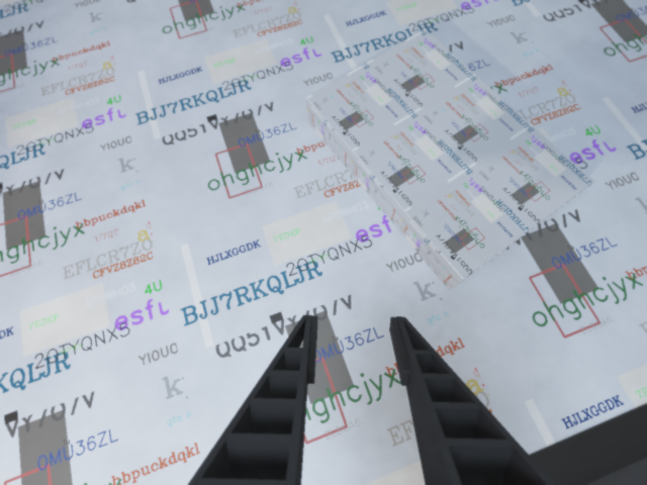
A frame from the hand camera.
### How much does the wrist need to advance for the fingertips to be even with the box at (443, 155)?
174 mm ahead.

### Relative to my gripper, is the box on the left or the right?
Right, as far as I can tell.

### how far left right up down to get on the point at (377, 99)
29 mm right and 66 mm up.

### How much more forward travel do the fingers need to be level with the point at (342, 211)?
I'd say 176 mm.

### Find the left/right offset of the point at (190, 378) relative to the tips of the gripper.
Roughly 111 mm left.

